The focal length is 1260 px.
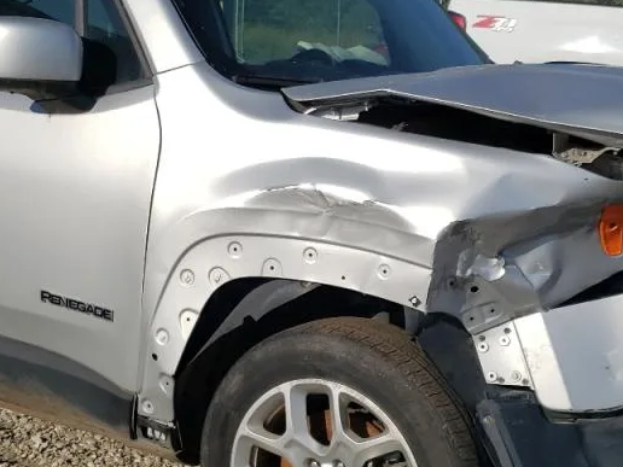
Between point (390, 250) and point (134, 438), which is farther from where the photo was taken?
point (134, 438)

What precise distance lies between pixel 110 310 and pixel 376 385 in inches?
34.6

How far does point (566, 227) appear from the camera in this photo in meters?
2.96

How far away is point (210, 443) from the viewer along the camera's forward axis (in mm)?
3369

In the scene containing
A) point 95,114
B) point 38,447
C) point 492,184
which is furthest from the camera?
point 38,447

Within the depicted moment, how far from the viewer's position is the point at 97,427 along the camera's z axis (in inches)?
144

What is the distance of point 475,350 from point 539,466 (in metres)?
0.31

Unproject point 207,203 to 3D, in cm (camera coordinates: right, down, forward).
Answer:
(-28, -8, 333)

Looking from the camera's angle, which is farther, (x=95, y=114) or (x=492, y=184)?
(x=95, y=114)

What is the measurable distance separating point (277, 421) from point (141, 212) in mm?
680

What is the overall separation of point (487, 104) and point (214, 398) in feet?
3.50

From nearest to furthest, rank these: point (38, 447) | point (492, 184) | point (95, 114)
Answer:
point (492, 184)
point (95, 114)
point (38, 447)

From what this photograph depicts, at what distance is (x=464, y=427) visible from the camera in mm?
3004

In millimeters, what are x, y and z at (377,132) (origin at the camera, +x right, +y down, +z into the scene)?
(163, -252, 3157)

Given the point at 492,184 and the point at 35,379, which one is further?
the point at 35,379

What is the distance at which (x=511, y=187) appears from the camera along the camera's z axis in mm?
2946

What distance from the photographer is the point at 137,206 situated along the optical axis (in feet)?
11.3

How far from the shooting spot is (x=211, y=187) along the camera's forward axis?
10.9ft

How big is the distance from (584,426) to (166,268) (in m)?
1.18

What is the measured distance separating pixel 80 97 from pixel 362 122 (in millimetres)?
867

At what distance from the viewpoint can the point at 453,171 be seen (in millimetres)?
3004

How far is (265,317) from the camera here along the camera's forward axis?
135 inches

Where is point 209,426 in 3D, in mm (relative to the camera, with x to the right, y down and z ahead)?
(-276, 521, 3376)
